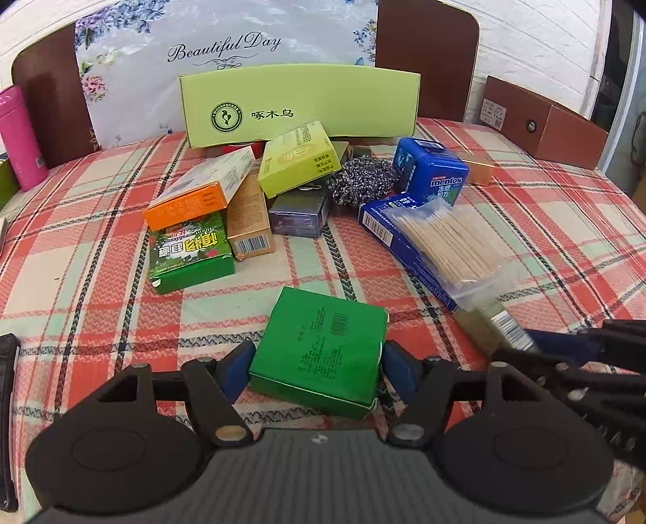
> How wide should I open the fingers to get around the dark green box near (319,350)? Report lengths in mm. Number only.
56
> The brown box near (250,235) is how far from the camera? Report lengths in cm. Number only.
20.5
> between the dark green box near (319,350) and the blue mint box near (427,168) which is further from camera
blue mint box
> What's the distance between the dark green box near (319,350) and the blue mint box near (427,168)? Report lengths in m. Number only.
0.186
